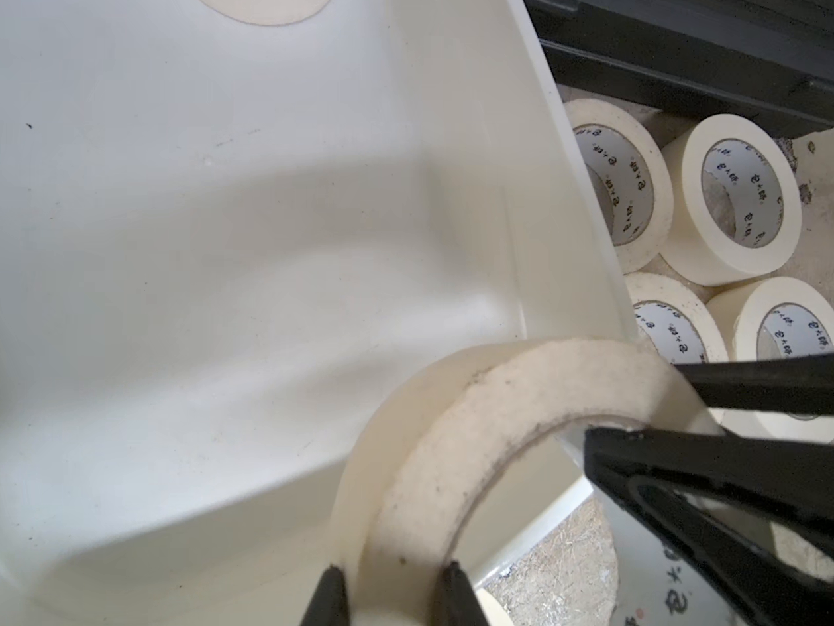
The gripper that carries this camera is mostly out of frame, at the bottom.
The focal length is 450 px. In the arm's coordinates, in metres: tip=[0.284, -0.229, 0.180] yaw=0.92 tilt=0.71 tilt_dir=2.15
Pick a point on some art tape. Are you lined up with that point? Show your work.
Art tape: at (722, 247)
Going straight down, the gripper lands at: (397, 596)
Error right in the image: about 0.278 m
Error up in the image: about 0.154 m
Image right, in the arm's axes = (cos(yaw), sin(yaw)) = (cos(0.92), sin(0.92)) = (0.606, 0.796)
Image up, in the arm's axes = (-sin(yaw), cos(yaw)) = (-0.796, 0.606)
Move = error right * image right + error up * image up = 0.278 * (0.606, 0.796) + 0.154 * (-0.796, 0.606) = (0.046, 0.315) m
New position = tip + move = (0.284, -0.229) + (0.046, 0.315) = (0.330, 0.086) m
Distance to move = sqrt(0.046^2 + 0.315^2) = 0.318 m
Lined up (within 0.02 m)? 0.318 >= 0.02, so no
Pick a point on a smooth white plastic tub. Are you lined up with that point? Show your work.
Smooth white plastic tub: at (134, 227)
Going straight down, the gripper lands at: (397, 596)
Error right in the image: about -0.104 m
Error up in the image: about 0.137 m
Image right, in the arm's axes = (cos(yaw), sin(yaw)) = (cos(0.92), sin(0.92)) = (0.606, 0.796)
Image up, in the arm's axes = (-sin(yaw), cos(yaw)) = (-0.796, 0.606)
Move = error right * image right + error up * image up = -0.104 * (0.606, 0.796) + 0.137 * (-0.796, 0.606) = (-0.172, 0.000) m
New position = tip + move = (0.284, -0.229) + (-0.172, 0.000) = (0.112, -0.229) m
Distance to move = sqrt((-0.172)^2 + 0.000^2) = 0.172 m
Lined up (within 0.02 m)? 0.172 >= 0.02, so no
